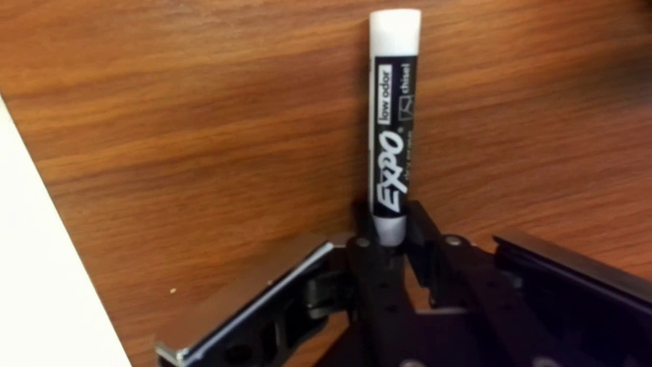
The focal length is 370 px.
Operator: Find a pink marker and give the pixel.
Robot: I can't spot any pink marker.
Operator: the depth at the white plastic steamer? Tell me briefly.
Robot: I can't see the white plastic steamer here.
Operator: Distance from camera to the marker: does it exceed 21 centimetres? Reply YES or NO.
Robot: NO
